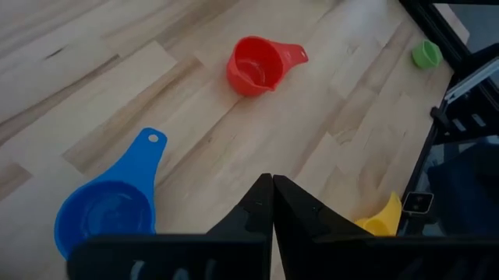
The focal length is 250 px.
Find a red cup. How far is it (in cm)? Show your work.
Position in the image: (257, 66)
Endpoints: (261, 94), (271, 41)
Size in pixels = √((271 − 261)² + (94 − 41)²) = 54 px
Physical size ≈ 7.7 cm
Depth = focal length × physical size ÷ size in pixels = 250 × 7.7 ÷ 54 = 35.6 cm
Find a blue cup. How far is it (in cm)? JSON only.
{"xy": [105, 214], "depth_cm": 25.5}
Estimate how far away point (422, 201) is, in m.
0.429
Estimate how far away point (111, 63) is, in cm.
30.2
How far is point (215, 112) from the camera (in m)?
0.345
